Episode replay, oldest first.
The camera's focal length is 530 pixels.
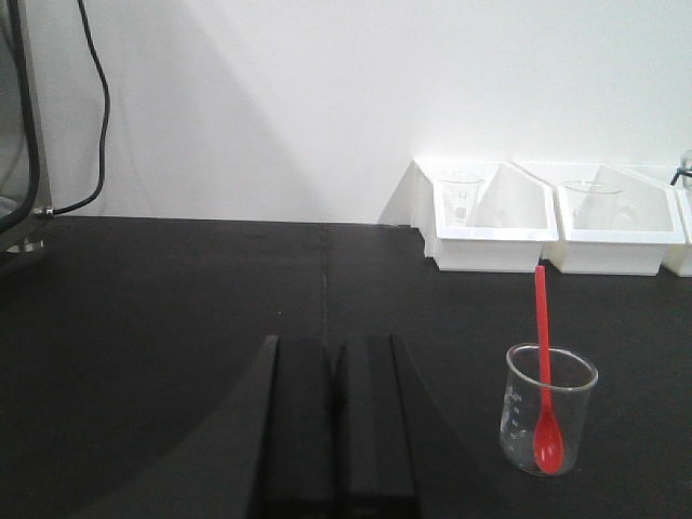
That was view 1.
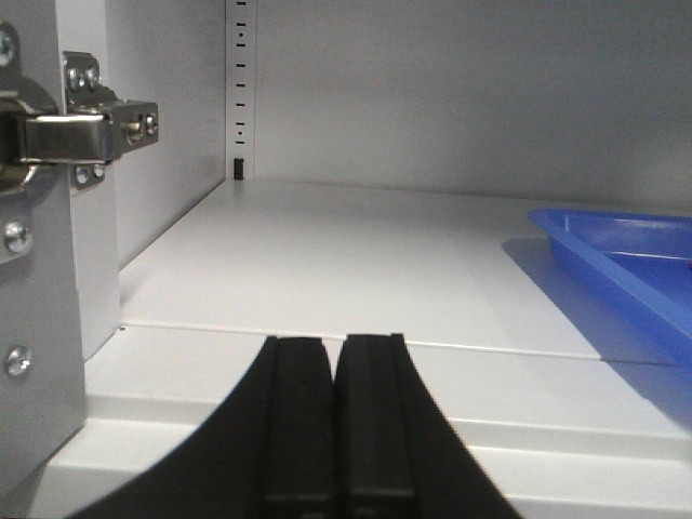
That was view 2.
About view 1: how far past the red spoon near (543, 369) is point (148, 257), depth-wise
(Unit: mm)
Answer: Depth difference is 336 mm.
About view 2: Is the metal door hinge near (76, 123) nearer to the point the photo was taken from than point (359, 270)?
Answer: Yes
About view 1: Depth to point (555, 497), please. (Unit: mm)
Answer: It's 345 mm away.
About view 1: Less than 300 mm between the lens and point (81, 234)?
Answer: No
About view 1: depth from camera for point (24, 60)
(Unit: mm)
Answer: I'd estimate 662 mm.
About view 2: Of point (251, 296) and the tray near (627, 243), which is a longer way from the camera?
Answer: The tray near (627, 243) is more distant.
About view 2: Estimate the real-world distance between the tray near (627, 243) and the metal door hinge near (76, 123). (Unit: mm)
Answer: Straight line: 376 mm.
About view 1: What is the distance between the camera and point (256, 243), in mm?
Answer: 784 mm or so.
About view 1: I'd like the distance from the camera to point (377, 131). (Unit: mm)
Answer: The camera is 853 mm from point (377, 131).
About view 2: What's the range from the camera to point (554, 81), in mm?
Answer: About 556 mm.
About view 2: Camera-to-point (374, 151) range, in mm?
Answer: Roughly 578 mm from the viewpoint.
